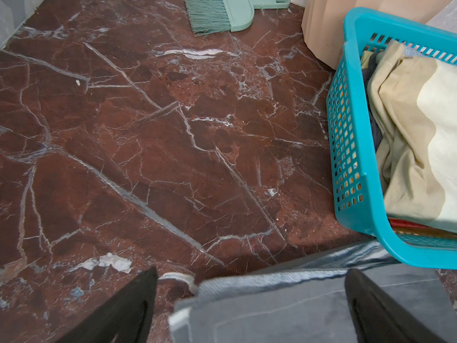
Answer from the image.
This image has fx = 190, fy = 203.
The basket at x=371, y=27: how do the jaws need to move on all three axes to get there? -> right: 14.8cm, then up: 12.7cm, then forward: 21.7cm
Aligning with the green hand brush at x=215, y=16. Lateral correction? Vertical correction? -> left: 5.6cm, then up: 15.7cm
Going 22cm along the direction the fingers point: short of the green hand brush at x=215, y=16 still? -> yes
